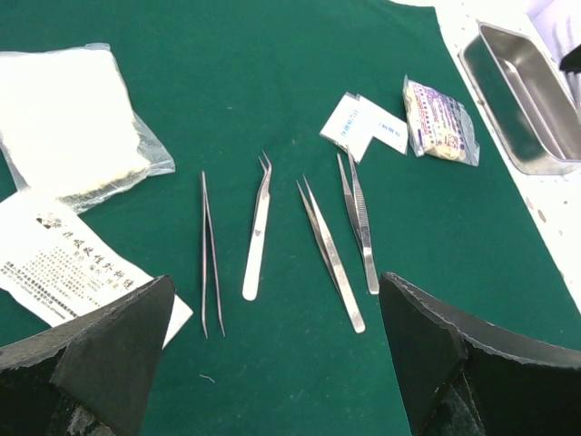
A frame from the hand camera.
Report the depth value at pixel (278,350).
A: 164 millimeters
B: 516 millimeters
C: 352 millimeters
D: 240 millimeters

D

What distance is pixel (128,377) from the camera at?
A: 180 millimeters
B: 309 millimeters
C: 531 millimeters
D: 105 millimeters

D

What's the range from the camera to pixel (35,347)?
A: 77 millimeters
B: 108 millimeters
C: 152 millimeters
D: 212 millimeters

A

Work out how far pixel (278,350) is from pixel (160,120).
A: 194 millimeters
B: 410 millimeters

A

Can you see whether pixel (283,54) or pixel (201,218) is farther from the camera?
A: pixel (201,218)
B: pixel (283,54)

B

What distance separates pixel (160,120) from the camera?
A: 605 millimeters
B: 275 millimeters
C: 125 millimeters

B

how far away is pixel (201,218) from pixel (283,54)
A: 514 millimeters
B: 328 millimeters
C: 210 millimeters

C

